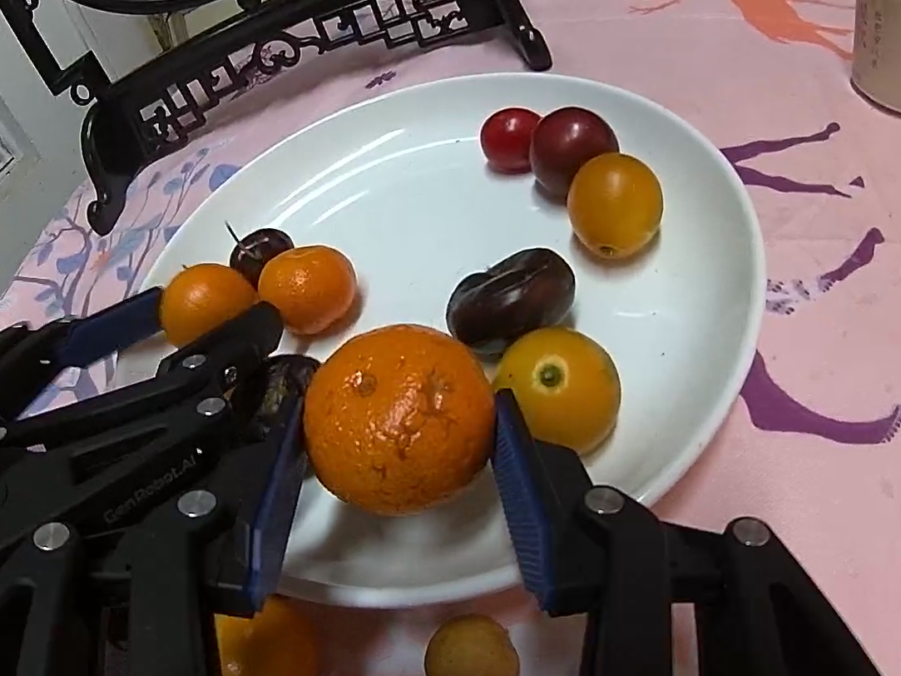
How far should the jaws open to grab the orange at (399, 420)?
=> About 1.6 in.
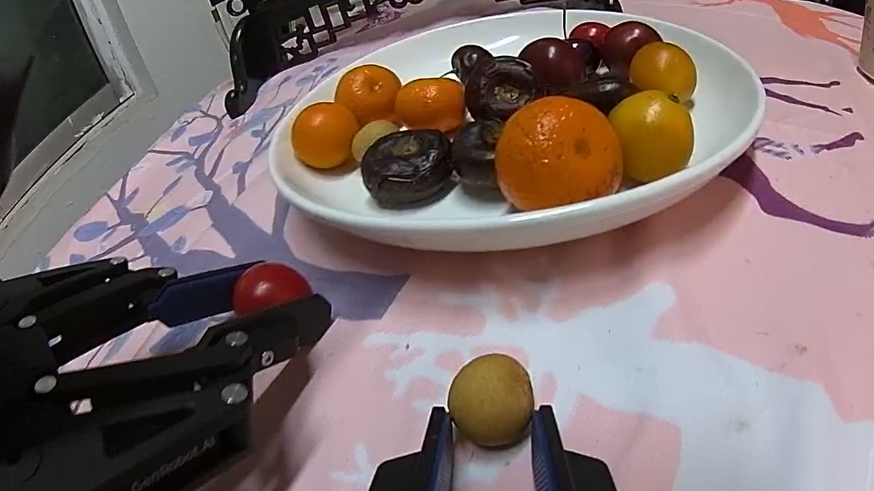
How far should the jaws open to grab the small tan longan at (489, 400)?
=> About 0.9 in.
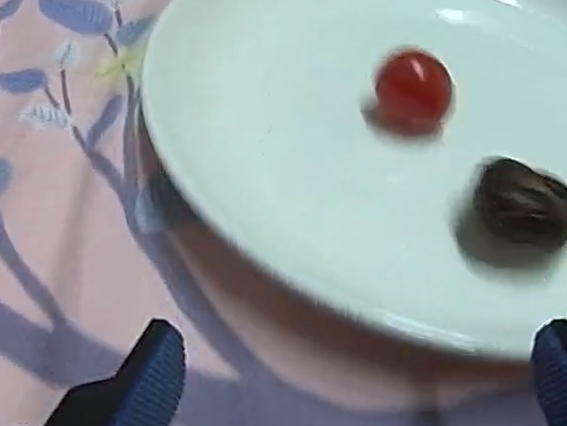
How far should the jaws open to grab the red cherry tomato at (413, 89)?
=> About 1.2 in.
